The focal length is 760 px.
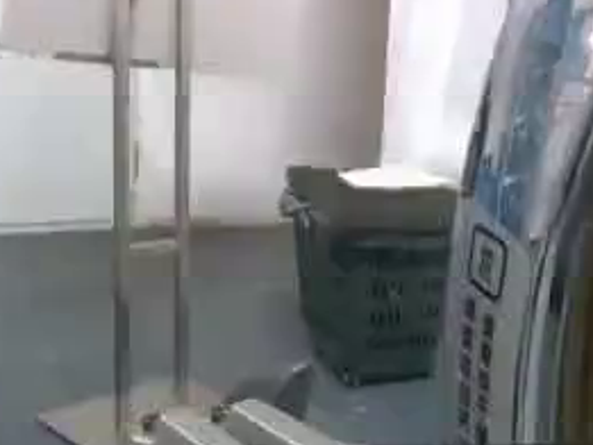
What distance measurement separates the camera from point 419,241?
64.78 inches

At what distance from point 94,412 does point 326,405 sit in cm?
44.3

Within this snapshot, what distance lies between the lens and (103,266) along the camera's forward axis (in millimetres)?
2758

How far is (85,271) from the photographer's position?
267.3 cm

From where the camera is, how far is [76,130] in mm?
3201

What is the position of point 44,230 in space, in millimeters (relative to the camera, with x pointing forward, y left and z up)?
(3221, 968, -29)

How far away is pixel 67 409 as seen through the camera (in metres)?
1.548

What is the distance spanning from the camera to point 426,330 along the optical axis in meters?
1.715

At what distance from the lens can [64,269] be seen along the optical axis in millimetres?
2699

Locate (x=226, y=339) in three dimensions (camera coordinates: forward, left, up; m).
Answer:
(1.989, 0.167, -0.295)

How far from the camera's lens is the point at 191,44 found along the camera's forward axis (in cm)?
146.0

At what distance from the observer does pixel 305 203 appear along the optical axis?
1.684 meters

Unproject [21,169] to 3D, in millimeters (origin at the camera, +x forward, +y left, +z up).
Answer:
(3171, 1038, 210)
